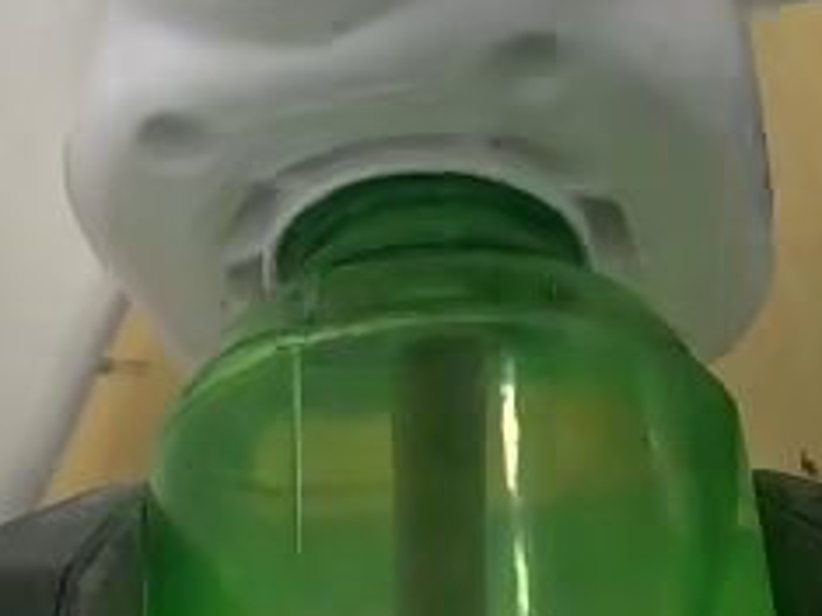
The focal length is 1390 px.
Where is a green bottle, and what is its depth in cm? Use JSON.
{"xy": [459, 614], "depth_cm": 8.2}
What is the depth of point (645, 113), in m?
0.09
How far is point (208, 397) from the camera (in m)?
0.10
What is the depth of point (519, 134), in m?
0.10
